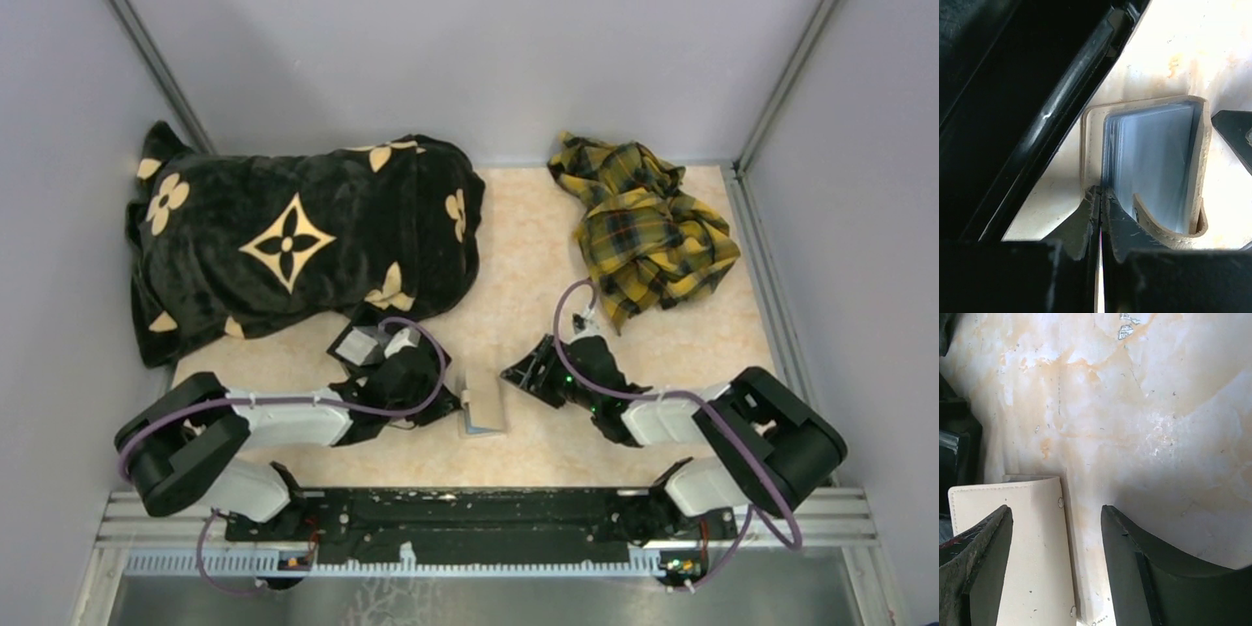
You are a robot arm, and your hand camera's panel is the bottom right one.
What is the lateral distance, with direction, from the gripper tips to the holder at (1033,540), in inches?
Close to 0.6 inches to the left.

